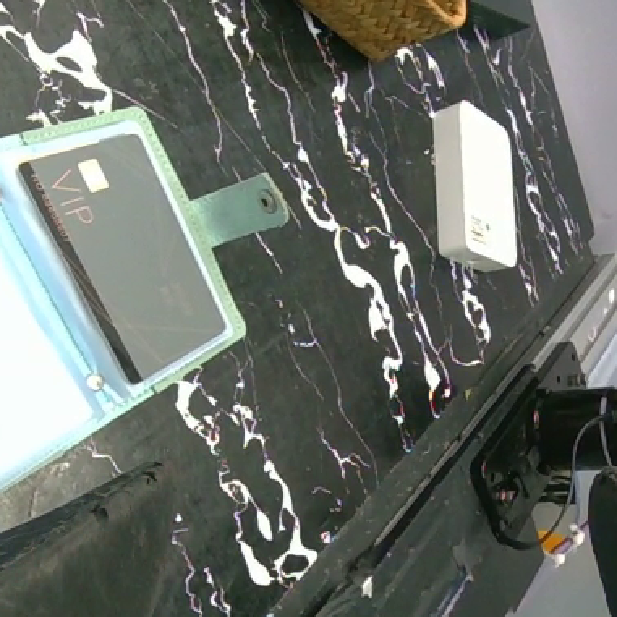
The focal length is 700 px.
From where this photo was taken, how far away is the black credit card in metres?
0.26
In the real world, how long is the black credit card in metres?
0.09
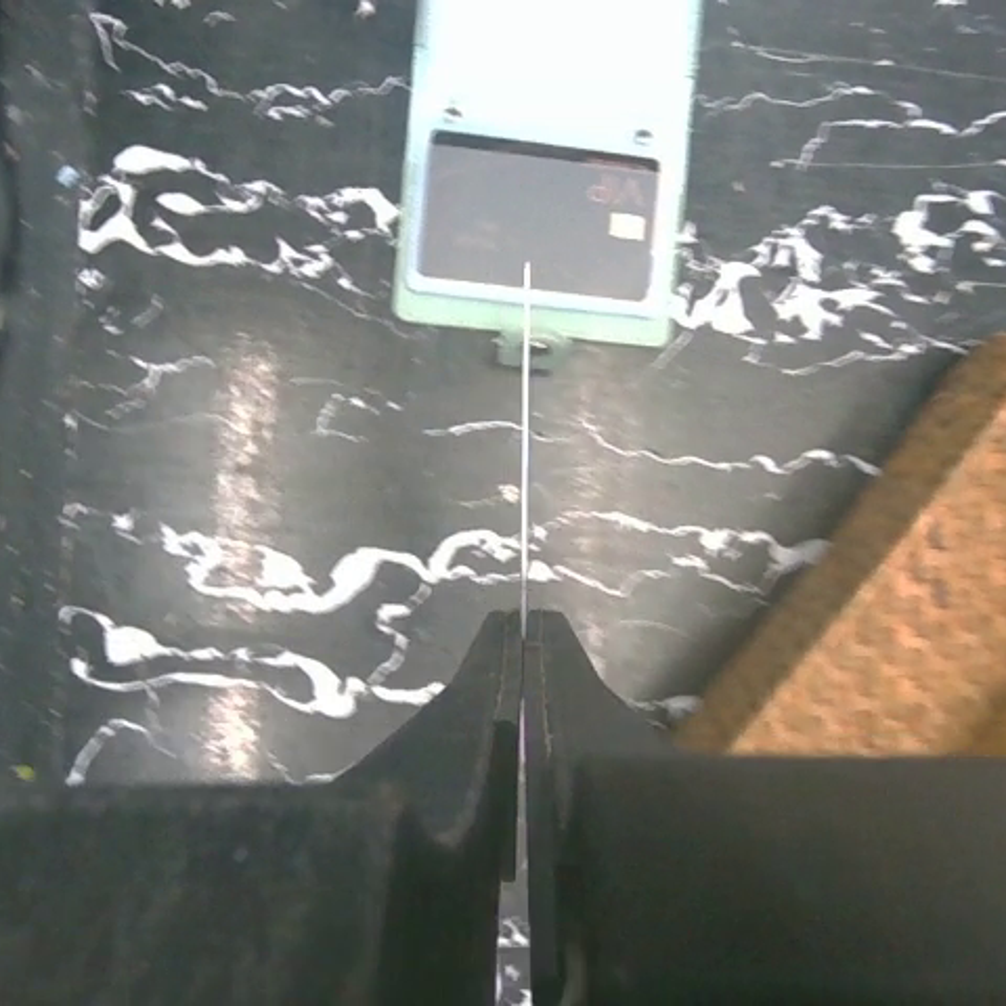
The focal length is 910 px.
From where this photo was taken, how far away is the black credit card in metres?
0.33
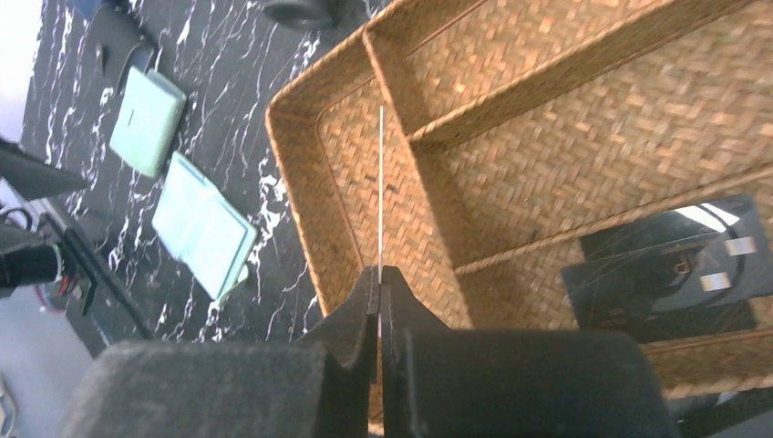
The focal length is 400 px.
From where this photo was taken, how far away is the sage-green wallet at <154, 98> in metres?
0.43
